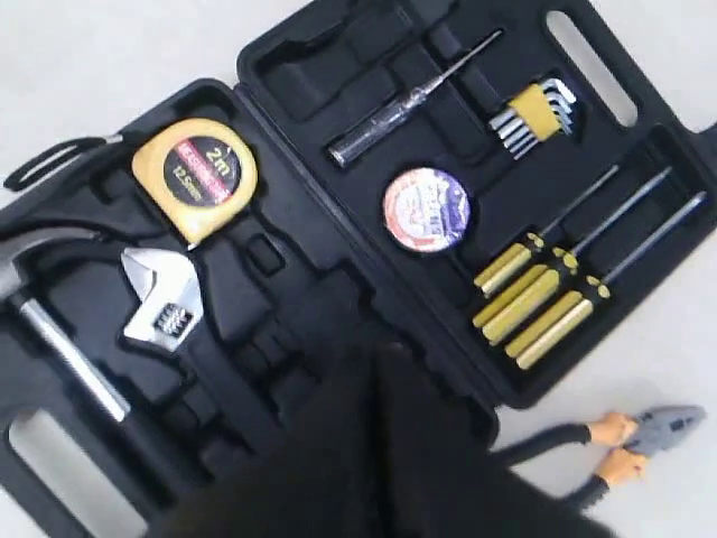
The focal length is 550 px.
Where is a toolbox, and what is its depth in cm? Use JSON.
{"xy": [307, 279], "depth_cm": 32.9}
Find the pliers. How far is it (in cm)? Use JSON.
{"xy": [635, 437], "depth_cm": 36.2}
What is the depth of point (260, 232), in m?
0.323
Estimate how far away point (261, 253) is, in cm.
32.4
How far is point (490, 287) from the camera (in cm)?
34.0
